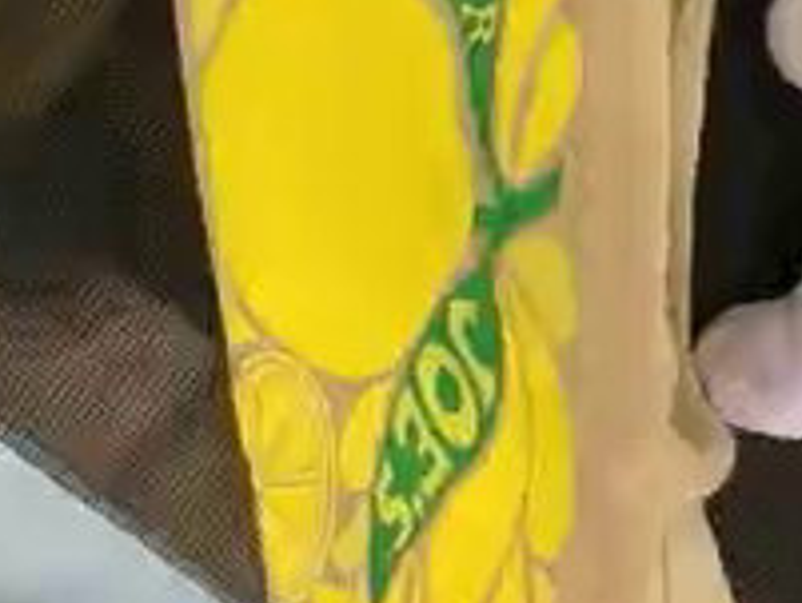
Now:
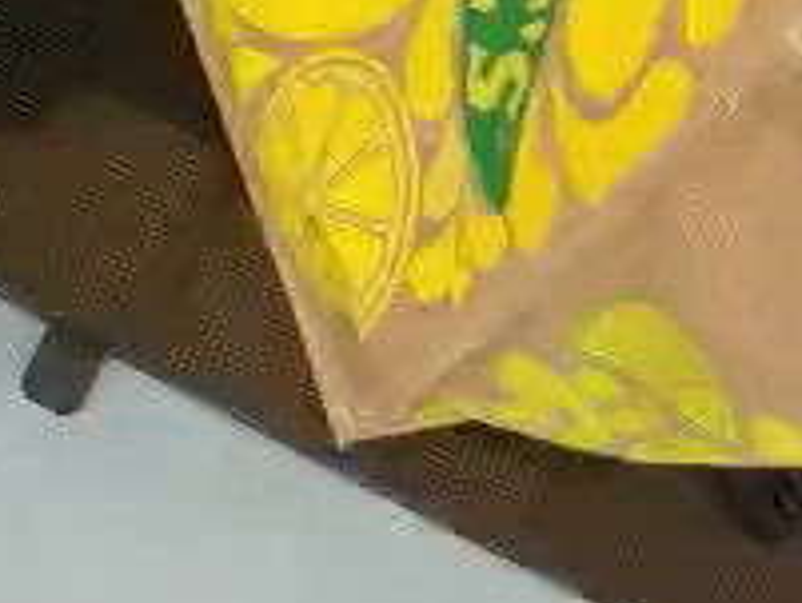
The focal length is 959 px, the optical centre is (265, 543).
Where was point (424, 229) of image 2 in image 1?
[330, 571]
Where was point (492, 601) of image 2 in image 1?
hidden
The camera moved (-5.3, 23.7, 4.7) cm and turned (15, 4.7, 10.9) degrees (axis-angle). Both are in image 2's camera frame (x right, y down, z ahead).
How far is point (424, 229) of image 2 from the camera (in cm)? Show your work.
Same point in image 1: (330, 571)
Lens distortion: small
Without the rotation = (330, 571) rotated by (-15, -4.7, -10.9) degrees = (281, 822)
Disparity in y = 822 − 229 = 593 px
Pixels from centre = 822 − 543 = 279 px
Depth = (focal length × move down − pixels from centre × move ahead) ÷ disparity = (959 × 23.7 − 279 × 4.7) ÷ 593 = (22728.3 − 1311.3) ÷ 593 = 21417 ÷ 593 = 36.1 cm
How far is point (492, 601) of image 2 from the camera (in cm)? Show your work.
Same point in image 1: hidden, so can't triangulate
Estimated depth ≈ 112.9 cm
